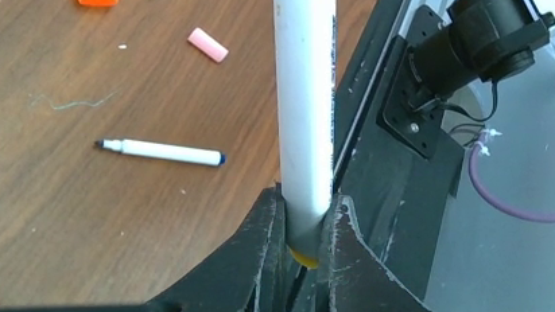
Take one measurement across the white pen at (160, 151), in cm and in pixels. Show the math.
Real span: about 8.6 cm
Edge pixels: (96, 143), (225, 159)
Span in the image = sqrt((225 - 96)^2 + (159 - 143)^2) = 130 px
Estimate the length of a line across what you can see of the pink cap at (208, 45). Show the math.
Real span: about 3.1 cm
Edge pixels: (191, 32), (224, 58)
Span in the image = sqrt((224 - 191)^2 + (58 - 32)^2) = 42 px
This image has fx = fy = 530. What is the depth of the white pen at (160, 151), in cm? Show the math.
Depth = focal length * real span / span in the image = 530 * 8.6 / 130 = 35.1 cm
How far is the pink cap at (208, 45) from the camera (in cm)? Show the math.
Depth = focal length * real span / span in the image = 530 * 3.1 / 42 = 39.1 cm
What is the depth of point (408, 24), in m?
0.595
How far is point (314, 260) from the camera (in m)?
0.136
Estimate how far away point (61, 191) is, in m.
0.305
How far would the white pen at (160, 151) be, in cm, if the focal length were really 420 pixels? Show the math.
Depth = focal length * real span / span in the image = 420 * 8.6 / 130 = 27.8 cm
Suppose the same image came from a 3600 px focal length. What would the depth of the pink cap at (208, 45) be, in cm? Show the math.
Depth = focal length * real span / span in the image = 3600 * 3.1 / 42 = 265.7 cm
